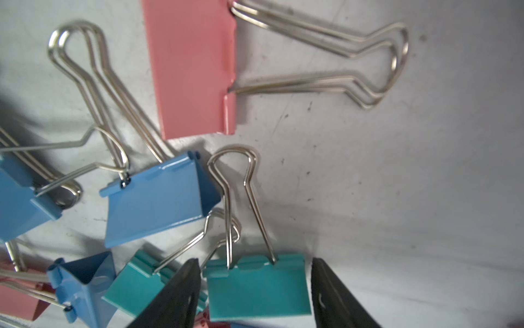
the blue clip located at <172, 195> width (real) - 2.6 centimeters
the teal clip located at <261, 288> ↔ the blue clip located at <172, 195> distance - 5.9 centimeters
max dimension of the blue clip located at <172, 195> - 5.0 centimeters
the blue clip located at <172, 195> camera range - 7.5 centimeters
